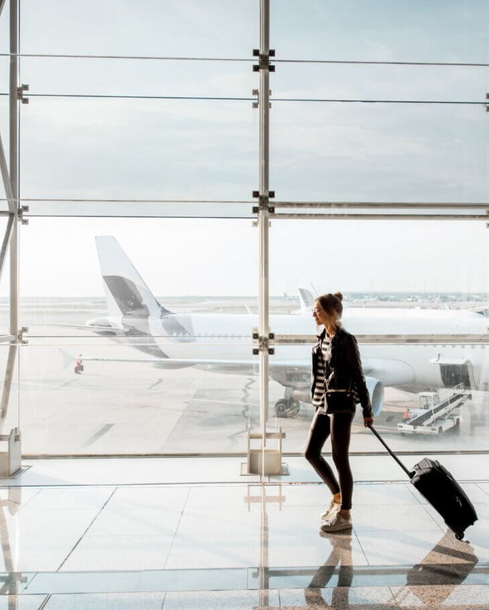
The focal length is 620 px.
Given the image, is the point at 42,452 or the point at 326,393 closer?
the point at 326,393

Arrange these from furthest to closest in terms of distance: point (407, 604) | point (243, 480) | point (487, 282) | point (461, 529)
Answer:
point (487, 282) → point (243, 480) → point (461, 529) → point (407, 604)

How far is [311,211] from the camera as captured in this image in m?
4.69

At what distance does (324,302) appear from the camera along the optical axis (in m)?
3.25

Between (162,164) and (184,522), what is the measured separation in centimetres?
280

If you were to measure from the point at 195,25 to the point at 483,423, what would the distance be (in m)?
4.08

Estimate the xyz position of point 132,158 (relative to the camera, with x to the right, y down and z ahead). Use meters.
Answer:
(-0.90, -1.18, 4.99)

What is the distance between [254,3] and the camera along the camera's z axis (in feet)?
15.9

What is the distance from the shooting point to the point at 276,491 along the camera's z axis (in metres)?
4.06

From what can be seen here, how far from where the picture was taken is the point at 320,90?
16.2 feet

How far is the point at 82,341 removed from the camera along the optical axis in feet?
15.6

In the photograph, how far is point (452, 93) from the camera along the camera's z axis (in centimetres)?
501

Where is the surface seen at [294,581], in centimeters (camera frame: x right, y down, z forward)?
(22, 123, 272)

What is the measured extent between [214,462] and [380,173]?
8.67 feet

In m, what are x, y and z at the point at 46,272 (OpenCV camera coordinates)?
(-1.59, -0.27, 5.00)

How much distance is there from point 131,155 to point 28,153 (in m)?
0.79

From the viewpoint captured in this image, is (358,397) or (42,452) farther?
(42,452)

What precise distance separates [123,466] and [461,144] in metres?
3.69

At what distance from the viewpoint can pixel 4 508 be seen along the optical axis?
12.3 feet

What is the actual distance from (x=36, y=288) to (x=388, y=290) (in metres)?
2.91

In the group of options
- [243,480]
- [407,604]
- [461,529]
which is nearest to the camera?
[407,604]

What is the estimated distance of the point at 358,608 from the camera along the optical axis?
248 cm

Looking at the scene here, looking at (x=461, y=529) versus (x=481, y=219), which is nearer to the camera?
(x=461, y=529)
